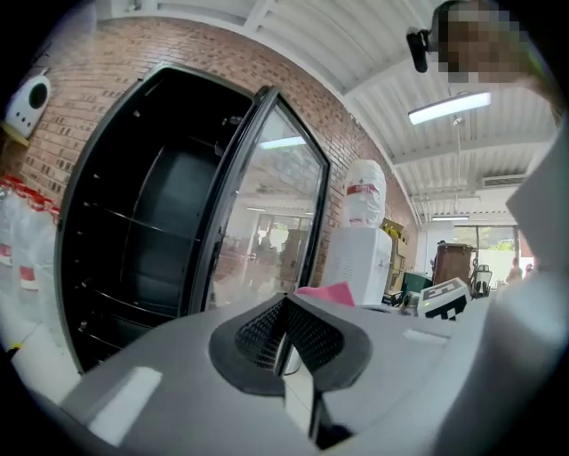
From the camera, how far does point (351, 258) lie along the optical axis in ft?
2.072

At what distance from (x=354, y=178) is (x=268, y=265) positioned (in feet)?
2.496

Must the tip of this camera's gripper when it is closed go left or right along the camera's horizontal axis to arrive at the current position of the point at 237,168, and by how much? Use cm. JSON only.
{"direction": "left", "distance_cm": 9.0}

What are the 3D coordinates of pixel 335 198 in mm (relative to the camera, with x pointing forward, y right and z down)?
(1050, 422, -239)

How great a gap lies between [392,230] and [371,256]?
2.933 ft

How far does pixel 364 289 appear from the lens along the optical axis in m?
0.534

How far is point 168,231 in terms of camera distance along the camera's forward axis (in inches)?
17.19

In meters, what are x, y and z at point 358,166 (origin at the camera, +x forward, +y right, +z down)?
(0.758, 0.480, -0.394)

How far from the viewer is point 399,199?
7.349ft

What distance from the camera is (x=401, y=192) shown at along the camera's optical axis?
2352mm

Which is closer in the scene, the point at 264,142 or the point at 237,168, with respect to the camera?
the point at 237,168

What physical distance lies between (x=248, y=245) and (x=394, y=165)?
3.263 meters

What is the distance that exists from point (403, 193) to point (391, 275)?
260.9 cm

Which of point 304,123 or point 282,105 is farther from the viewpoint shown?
point 304,123

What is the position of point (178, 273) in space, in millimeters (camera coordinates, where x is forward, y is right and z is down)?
(448, -431, 190)

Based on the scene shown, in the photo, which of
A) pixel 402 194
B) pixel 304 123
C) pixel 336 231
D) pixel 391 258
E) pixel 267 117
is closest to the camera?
pixel 267 117

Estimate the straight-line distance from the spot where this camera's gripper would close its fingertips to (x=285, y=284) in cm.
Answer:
32.1

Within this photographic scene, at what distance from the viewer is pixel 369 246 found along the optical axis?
1.883 feet

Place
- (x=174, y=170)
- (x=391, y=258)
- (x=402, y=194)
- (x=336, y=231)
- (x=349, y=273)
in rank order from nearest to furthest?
1. (x=174, y=170)
2. (x=349, y=273)
3. (x=336, y=231)
4. (x=391, y=258)
5. (x=402, y=194)

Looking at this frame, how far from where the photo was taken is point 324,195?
1.642 feet

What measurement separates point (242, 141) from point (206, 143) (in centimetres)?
44.1

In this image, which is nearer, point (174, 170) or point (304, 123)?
point (304, 123)

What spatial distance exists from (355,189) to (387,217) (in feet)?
4.953

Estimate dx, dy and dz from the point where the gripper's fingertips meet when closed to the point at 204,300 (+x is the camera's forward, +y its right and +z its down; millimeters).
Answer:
(78, -140, 69)

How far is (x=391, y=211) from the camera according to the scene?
1.886 meters

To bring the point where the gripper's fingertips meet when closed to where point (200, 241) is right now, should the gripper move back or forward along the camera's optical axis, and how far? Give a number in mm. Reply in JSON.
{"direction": "forward", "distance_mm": 87}

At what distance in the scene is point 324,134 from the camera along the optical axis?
100.8cm
